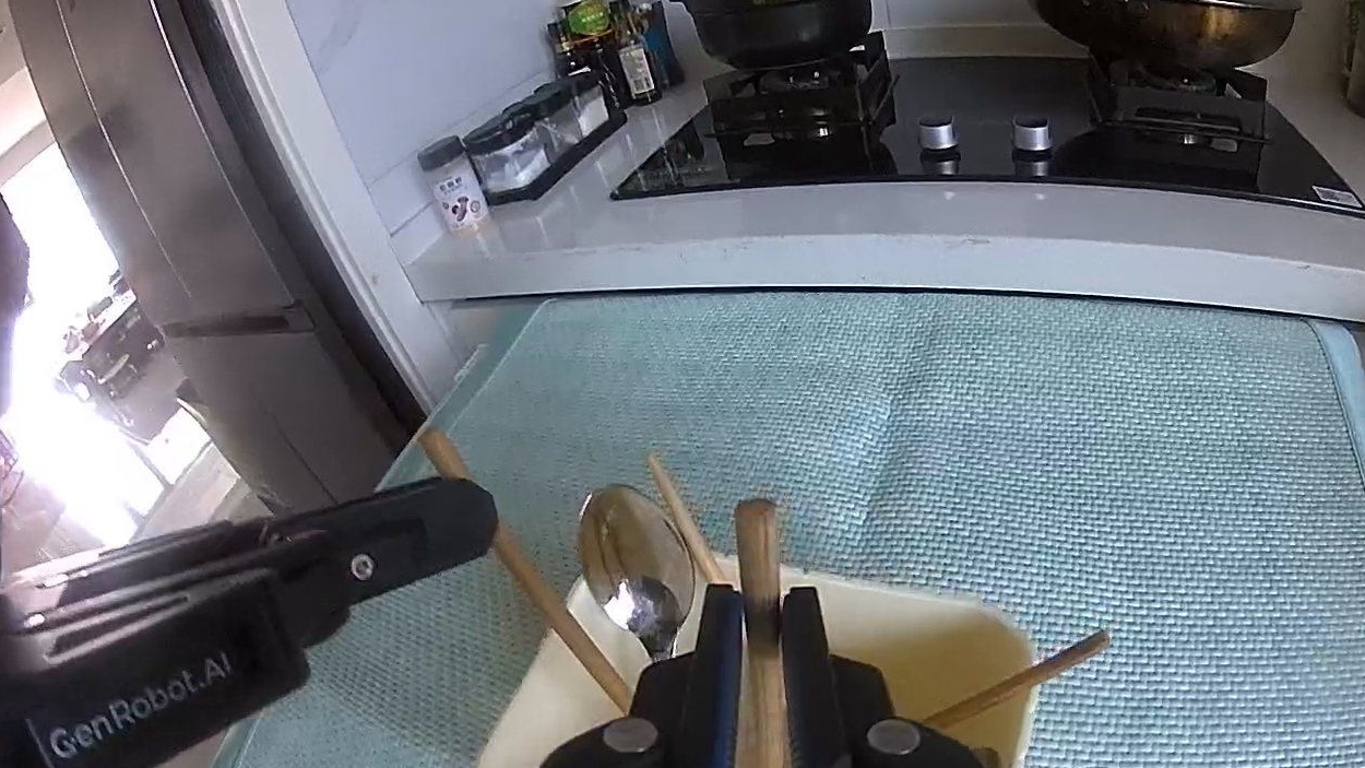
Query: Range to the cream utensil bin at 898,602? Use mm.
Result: Roughly 207 millimetres.
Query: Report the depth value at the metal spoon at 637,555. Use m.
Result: Roughly 0.22 metres.
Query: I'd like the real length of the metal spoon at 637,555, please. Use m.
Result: Roughly 0.06 metres.
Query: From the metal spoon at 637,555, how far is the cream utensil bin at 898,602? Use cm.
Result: Roughly 9 centimetres.
